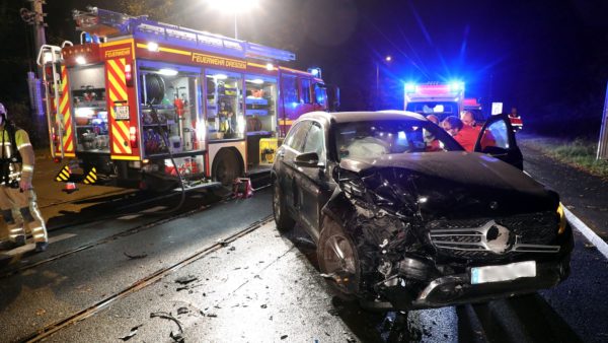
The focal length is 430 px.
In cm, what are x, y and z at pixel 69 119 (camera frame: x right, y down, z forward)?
(-449, -100, 824)

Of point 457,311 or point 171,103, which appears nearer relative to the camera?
point 457,311

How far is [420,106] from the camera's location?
1599cm

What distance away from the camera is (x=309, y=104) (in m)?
12.4

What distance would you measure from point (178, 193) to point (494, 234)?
726 cm

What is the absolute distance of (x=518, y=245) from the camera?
118 inches

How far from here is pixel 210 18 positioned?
18.3 meters

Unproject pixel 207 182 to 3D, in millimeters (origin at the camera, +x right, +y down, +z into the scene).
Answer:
(-1932, 212, 8594)

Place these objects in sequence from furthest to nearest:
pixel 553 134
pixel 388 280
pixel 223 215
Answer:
pixel 553 134 > pixel 223 215 > pixel 388 280

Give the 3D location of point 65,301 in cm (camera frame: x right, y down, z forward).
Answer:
(-219, 120, 395)

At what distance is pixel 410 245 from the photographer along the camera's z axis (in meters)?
3.04

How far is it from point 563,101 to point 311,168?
51.6 metres

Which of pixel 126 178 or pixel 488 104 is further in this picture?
pixel 488 104

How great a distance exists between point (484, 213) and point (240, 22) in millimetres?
18963

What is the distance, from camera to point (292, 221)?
601cm

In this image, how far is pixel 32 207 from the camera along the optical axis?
5500 mm

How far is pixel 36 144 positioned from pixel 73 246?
14.6m

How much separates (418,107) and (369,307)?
13823mm

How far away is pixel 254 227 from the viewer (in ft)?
20.7

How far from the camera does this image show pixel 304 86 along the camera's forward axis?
12.2 meters

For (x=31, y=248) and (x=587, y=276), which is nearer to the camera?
(x=587, y=276)

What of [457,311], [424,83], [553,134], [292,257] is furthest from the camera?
[553,134]

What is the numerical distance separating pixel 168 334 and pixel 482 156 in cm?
319
